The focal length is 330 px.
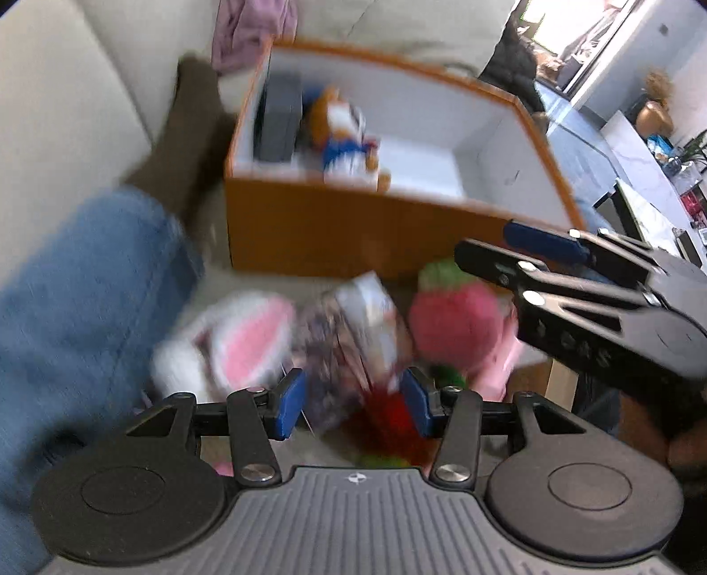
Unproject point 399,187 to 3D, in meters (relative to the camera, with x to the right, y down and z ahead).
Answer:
(0.050, -0.108, 0.348)

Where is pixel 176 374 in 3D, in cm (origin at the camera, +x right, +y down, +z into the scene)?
(-10.0, 4.8, 16.4)

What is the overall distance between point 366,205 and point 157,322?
0.15m

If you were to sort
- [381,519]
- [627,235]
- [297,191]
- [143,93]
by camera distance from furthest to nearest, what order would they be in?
[627,235]
[143,93]
[297,191]
[381,519]

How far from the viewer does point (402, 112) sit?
0.33m

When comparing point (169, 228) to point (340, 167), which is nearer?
point (169, 228)

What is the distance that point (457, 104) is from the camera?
1.055 ft

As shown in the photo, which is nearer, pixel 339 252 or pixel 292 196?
pixel 292 196

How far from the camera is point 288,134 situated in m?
0.27

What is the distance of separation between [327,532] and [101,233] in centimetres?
21.1

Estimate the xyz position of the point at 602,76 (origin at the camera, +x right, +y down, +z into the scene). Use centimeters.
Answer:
(189.3, -164.4, 160.9)

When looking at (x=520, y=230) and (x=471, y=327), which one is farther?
(x=471, y=327)

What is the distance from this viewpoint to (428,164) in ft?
1.24

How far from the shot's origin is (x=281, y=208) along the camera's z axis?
7.46 inches

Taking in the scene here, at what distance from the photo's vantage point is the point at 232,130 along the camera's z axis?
0.995ft

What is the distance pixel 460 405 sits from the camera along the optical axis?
8.5 cm

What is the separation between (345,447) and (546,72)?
3.18m

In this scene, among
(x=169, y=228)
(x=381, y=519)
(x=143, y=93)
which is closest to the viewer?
(x=381, y=519)

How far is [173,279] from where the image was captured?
0.20 metres

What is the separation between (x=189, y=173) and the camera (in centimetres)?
25.9

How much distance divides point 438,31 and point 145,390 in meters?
0.59

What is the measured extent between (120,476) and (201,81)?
398 mm

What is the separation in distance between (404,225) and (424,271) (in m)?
0.06
